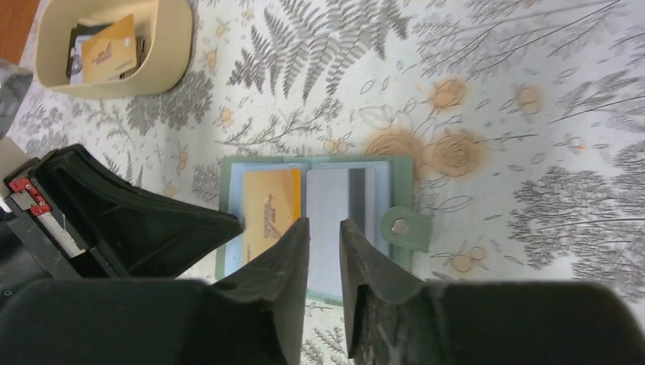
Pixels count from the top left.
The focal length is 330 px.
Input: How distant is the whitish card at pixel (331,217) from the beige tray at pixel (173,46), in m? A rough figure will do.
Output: 0.21 m
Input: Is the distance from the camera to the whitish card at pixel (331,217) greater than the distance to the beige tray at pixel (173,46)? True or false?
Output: false
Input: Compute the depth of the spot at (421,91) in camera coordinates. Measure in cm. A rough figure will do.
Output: 22 cm
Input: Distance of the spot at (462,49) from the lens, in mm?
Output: 208 mm
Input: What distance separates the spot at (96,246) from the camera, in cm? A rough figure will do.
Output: 19 cm
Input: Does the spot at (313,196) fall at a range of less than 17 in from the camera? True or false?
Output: true
